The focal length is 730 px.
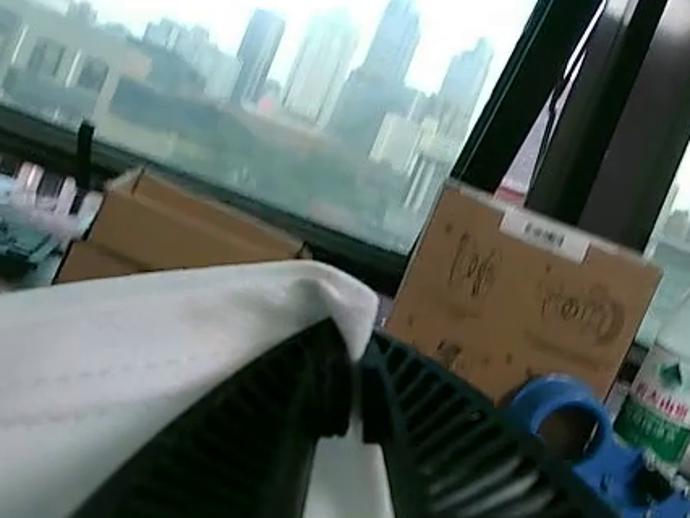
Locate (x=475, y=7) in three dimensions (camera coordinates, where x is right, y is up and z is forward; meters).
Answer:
(0.106, 0.205, 0.585)

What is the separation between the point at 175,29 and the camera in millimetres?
595

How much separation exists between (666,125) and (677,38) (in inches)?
2.24

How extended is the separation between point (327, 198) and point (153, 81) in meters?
0.170

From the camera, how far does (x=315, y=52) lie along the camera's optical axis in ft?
1.963

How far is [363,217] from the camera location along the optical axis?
2.032 feet

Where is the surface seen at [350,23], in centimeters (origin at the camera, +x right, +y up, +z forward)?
(0.4, 19.3, 59.3)

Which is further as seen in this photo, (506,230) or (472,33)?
(472,33)

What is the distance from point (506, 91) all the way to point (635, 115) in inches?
5.07

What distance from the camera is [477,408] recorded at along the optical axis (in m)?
0.106

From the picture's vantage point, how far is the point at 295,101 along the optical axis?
605 millimetres

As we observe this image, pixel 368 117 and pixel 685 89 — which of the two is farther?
pixel 368 117

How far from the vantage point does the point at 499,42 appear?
58.9 cm

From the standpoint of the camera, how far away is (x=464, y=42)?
592mm

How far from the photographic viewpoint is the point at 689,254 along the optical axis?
0.611 metres

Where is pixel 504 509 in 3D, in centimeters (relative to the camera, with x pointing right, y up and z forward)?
(1.9, -2.9, 8.8)

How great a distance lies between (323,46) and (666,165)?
0.285 metres

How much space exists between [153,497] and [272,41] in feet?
1.797

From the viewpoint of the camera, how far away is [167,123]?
606 mm

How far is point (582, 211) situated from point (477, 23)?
8.01 inches

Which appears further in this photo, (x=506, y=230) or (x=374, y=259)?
(x=374, y=259)
